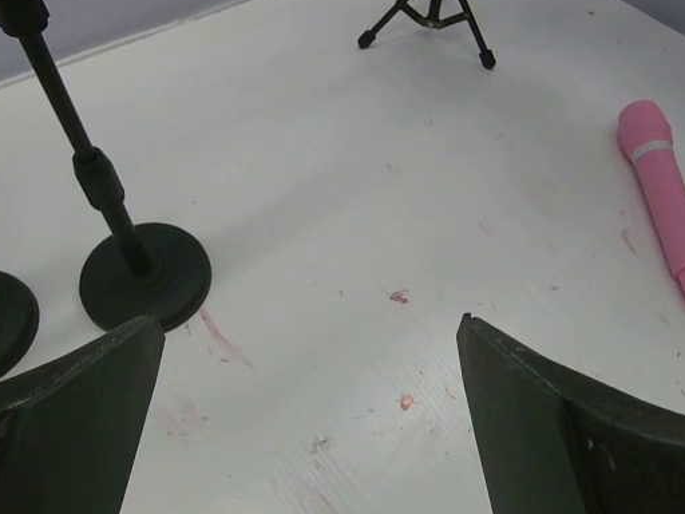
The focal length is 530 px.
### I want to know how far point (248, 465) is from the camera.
0.37 m

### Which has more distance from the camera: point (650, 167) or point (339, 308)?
point (650, 167)

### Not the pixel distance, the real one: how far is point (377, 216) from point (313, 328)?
0.13 m

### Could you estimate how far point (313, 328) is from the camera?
0.43 m

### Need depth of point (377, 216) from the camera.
0.50 m

